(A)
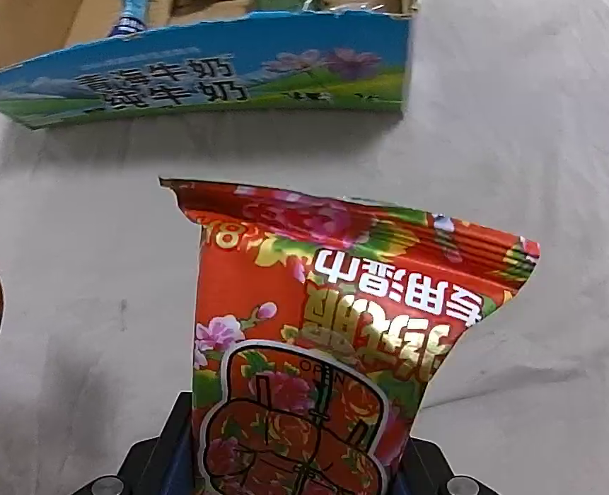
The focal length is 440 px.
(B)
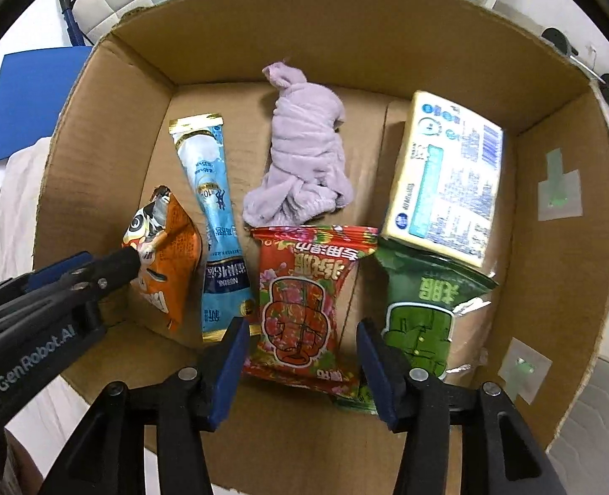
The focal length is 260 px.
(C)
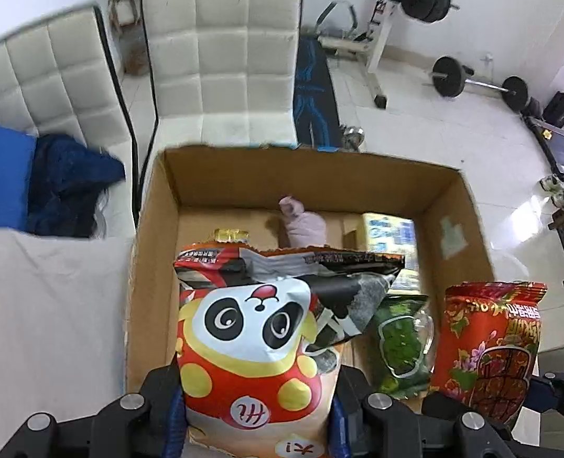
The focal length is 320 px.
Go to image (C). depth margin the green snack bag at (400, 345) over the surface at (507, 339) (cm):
17.0
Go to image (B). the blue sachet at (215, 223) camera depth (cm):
16.2
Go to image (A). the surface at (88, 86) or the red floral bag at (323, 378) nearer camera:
red floral bag at (323, 378)
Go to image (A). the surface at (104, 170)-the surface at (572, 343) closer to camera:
surface at (572, 343)
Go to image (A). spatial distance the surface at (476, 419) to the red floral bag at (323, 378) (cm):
21.3
